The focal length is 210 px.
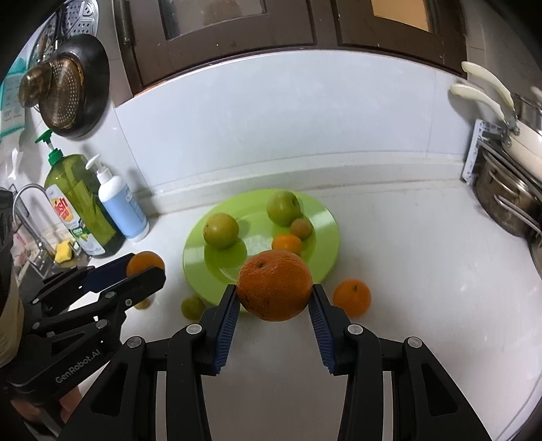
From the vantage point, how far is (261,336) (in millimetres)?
207

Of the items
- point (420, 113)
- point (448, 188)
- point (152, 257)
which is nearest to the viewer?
point (152, 257)

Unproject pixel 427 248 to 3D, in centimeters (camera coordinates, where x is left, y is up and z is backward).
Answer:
(-22.6, -2.2, -24.7)

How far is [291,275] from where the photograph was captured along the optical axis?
102mm

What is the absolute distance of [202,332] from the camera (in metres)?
0.074

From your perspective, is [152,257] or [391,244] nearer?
[152,257]

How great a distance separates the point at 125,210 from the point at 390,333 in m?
0.438

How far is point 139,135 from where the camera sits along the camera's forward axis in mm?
293

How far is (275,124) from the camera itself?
12.10 inches

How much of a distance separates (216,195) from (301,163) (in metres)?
0.170

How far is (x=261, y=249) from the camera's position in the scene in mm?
289

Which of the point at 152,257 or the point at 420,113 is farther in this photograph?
the point at 420,113

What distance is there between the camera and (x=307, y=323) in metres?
0.210

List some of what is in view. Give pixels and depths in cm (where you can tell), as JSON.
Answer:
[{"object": "plate", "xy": [327, 234], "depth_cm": 27.3}, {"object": "yellow sponge", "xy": [63, 252]}, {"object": "small orange", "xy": [351, 297], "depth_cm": 18.9}, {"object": "sink tap", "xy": [40, 242]}]

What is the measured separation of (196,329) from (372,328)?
7.49 inches

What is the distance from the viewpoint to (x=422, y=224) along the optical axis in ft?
0.916

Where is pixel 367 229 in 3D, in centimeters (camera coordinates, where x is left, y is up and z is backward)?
(-13.9, 0.6, -29.2)

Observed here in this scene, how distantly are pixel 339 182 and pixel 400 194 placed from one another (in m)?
0.123
